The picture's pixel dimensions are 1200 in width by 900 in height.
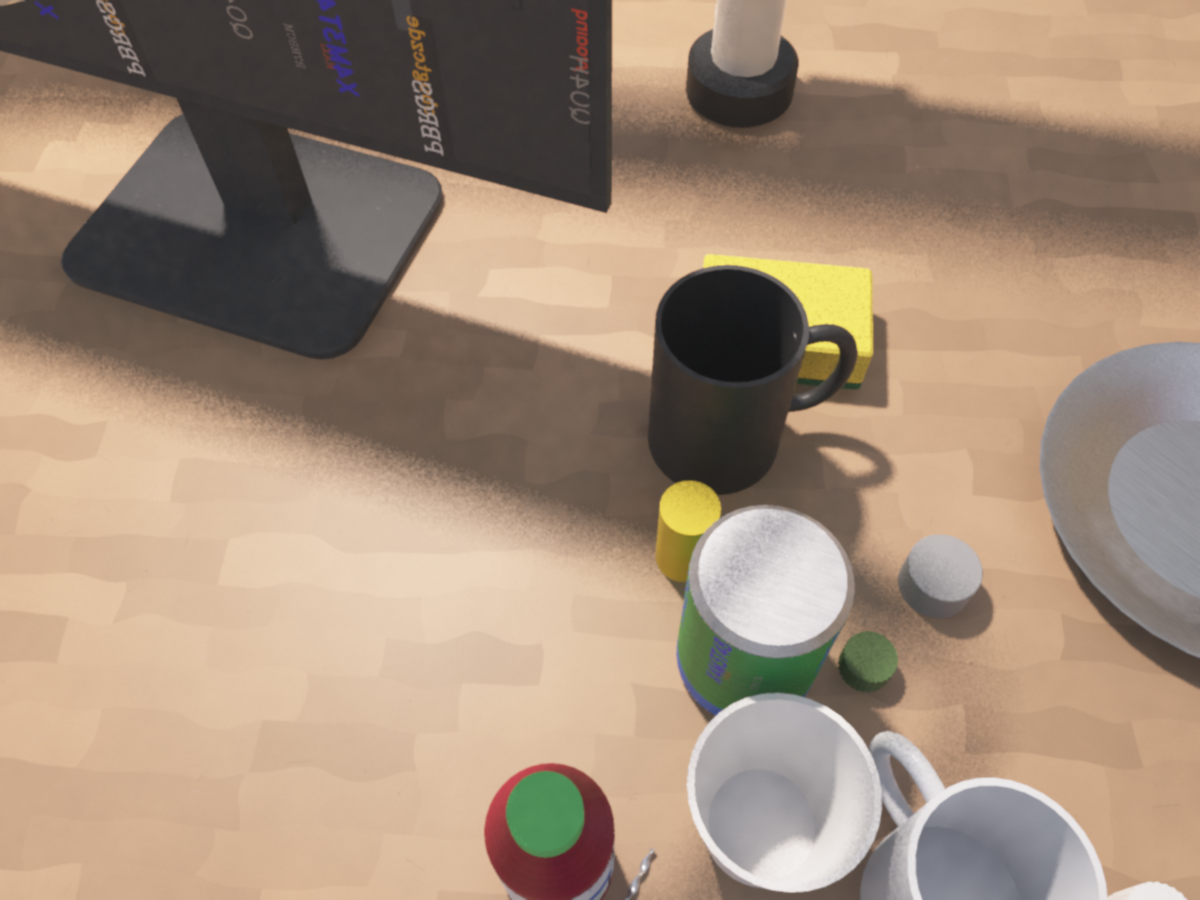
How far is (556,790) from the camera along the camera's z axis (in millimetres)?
406

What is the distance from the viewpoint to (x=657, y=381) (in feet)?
1.816

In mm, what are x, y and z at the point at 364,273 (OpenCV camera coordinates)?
(-155, -116, 683)

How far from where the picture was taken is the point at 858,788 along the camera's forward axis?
46.1 centimetres

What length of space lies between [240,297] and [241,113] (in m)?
0.119

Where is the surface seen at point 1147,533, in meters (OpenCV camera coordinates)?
(0.310, 0.047, 0.590)

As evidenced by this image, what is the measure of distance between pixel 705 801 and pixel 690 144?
469mm

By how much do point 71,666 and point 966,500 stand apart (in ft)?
1.663

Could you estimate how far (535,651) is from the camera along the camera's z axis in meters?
0.561

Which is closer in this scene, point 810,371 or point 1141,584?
point 1141,584

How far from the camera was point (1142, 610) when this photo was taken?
550 mm

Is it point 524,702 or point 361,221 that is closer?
point 524,702

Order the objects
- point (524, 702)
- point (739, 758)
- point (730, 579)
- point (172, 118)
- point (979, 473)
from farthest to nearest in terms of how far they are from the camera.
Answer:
point (172, 118)
point (979, 473)
point (524, 702)
point (739, 758)
point (730, 579)

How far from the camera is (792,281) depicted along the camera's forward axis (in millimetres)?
641

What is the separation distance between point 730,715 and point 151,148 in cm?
57.7

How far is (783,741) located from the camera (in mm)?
496

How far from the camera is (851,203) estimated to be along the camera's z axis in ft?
2.380
